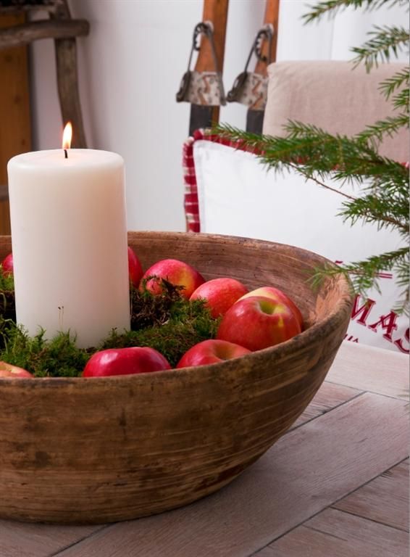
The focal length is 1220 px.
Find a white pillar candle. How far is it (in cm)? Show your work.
Position in the image: (69, 243)
Endpoints: (61, 149), (80, 346)
Apparent size = sqrt((80 - 61)^2 + (346 - 149)^2) = 198 px
Real size: about 15.9 cm
Distance from the camera = focal length * real size / apparent size = 1220 * 15.9 / 198 = 98.0 cm
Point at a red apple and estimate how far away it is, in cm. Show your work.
Position in the image: (124, 362)
Endpoints: (85, 365), (166, 359)
Apparent size = sqrt((166 - 85)^2 + (365 - 359)^2) = 81 px
Real size: about 6.0 cm
Distance from the camera = focal length * real size / apparent size = 1220 * 6.0 / 81 = 90.4 cm
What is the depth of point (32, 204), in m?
0.969
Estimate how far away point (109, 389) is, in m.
0.828
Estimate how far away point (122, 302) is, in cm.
101.7
